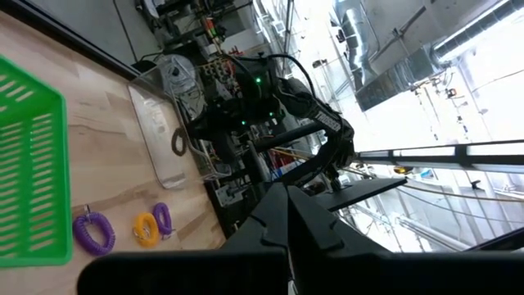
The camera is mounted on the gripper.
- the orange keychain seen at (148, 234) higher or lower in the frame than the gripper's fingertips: lower
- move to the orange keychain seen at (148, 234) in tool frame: 0.203 metres to the left, 0.226 metres down and 0.265 metres forward
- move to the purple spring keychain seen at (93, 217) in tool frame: 0.228 metres to the left, 0.140 metres down and 0.188 metres forward
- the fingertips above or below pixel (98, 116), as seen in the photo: below
